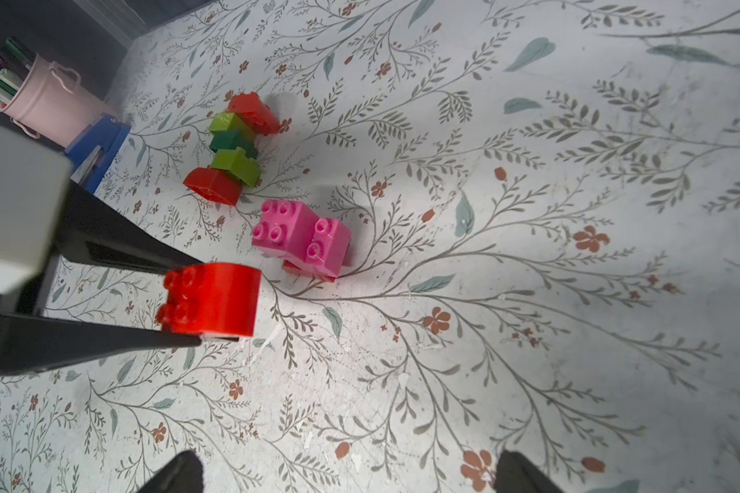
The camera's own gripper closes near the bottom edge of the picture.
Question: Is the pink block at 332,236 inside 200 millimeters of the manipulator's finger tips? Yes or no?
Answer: yes

